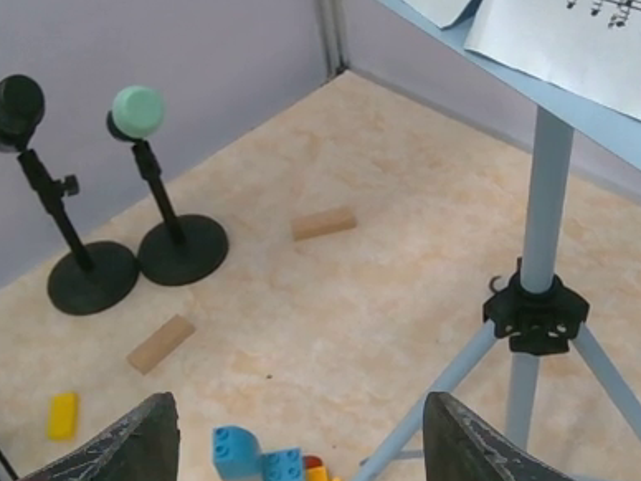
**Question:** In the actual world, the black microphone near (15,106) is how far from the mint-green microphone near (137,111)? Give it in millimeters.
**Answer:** ~104 mm

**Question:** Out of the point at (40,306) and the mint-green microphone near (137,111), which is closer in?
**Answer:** the mint-green microphone near (137,111)

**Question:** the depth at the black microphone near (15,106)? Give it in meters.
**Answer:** ~0.607 m

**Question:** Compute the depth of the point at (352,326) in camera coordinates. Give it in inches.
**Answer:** ~30.0 in

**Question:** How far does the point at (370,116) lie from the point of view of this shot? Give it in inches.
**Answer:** ~40.7 in

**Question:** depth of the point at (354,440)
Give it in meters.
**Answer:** ~0.663 m

